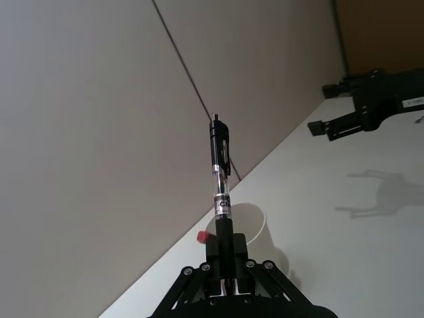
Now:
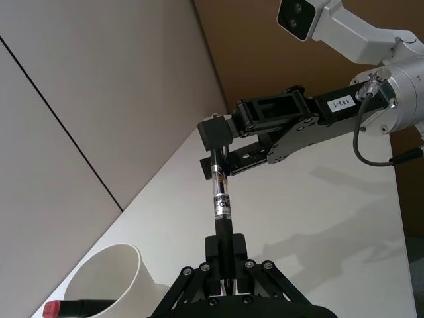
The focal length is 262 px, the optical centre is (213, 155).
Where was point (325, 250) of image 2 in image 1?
out of view
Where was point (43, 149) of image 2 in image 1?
[187, 119]
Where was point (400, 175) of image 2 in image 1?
out of view
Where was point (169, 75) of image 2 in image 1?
[295, 56]
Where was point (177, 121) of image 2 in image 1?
[298, 103]
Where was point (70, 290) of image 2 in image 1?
[208, 229]
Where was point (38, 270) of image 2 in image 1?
[176, 214]
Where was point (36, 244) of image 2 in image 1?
[176, 193]
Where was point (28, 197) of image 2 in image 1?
[174, 156]
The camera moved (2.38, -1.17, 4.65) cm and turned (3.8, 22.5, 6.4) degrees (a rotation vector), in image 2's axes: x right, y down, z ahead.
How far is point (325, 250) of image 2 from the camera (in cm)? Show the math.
In image 1: out of view, so can't triangulate
Depth ≈ 36.7 cm
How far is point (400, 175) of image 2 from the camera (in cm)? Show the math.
In image 1: out of view, so can't triangulate
Depth ≈ 83.3 cm
